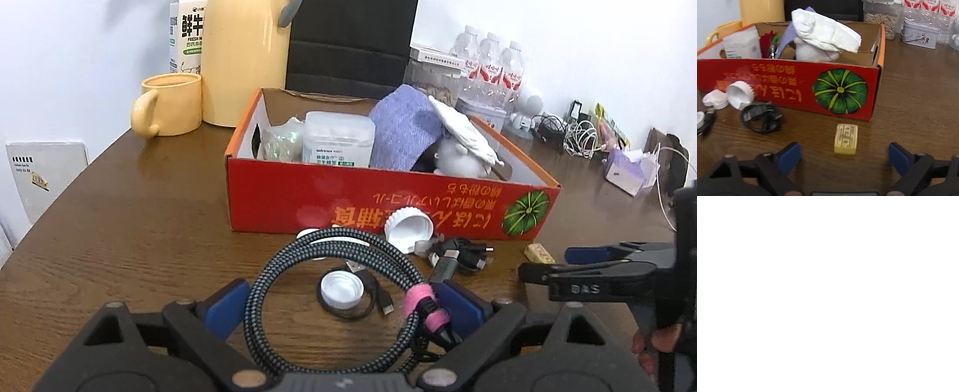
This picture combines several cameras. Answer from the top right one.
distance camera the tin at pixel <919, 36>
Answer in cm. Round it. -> 44 centimetres
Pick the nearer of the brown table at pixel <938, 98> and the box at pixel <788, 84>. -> the box
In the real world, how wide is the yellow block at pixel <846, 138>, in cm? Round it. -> 2 centimetres
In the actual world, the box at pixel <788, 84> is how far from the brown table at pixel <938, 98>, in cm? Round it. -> 22 centimetres
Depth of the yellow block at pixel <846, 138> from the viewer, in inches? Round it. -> 7 inches
